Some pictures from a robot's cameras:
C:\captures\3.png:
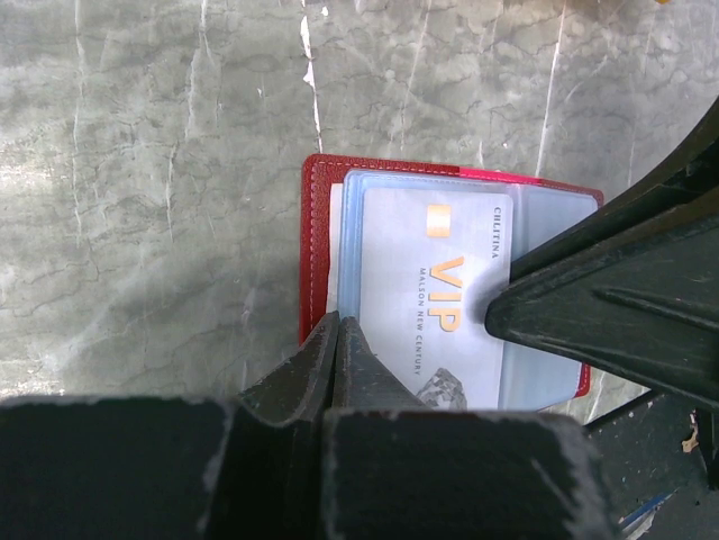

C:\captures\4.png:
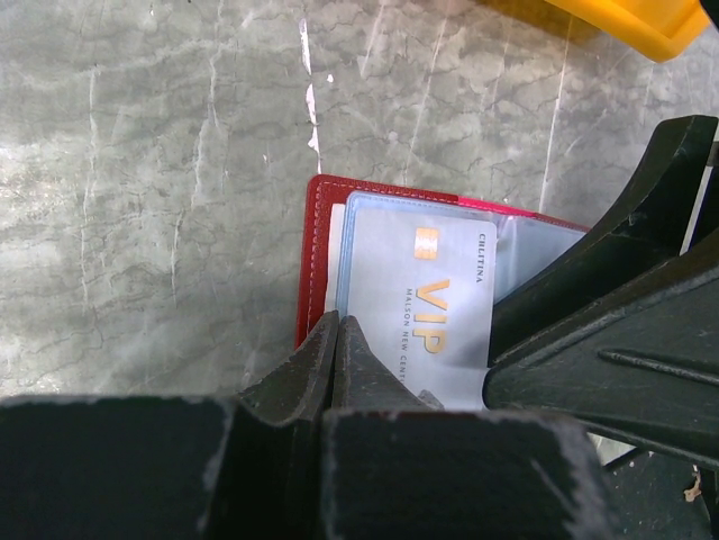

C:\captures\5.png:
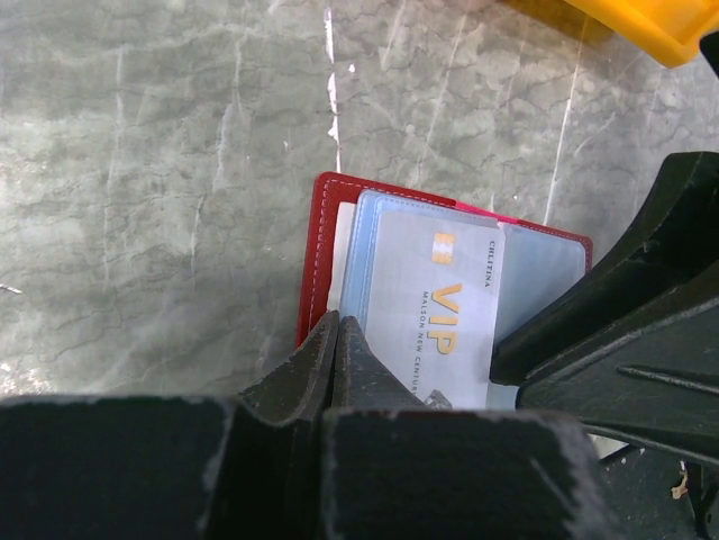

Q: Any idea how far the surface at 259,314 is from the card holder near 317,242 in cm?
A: 3.1
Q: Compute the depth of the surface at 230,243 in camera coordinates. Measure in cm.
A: 13.7
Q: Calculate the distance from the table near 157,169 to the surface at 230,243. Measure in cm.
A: 3.0
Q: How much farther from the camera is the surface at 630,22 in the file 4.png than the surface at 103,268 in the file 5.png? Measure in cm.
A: 7.0
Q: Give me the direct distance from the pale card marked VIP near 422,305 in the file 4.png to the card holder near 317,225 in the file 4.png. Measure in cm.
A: 4.7
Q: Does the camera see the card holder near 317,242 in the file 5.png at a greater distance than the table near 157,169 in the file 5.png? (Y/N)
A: Y
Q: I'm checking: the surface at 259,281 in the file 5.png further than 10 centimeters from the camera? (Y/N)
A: Y
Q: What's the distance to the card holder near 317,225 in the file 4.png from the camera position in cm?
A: 15.1
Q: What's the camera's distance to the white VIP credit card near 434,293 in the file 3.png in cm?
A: 15.4
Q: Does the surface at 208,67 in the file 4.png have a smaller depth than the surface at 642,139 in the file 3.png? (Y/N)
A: Y
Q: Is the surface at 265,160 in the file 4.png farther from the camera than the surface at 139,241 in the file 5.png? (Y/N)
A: Y
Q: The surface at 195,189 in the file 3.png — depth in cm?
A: 13.2
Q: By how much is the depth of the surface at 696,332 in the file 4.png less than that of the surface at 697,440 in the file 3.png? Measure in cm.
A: 17.4
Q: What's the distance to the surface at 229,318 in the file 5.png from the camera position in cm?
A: 13.8
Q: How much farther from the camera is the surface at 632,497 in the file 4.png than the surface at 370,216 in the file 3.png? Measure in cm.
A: 10.2
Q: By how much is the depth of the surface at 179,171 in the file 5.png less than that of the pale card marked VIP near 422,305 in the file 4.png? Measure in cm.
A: 2.8
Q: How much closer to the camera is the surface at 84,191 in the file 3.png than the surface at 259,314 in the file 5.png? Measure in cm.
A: 2.5
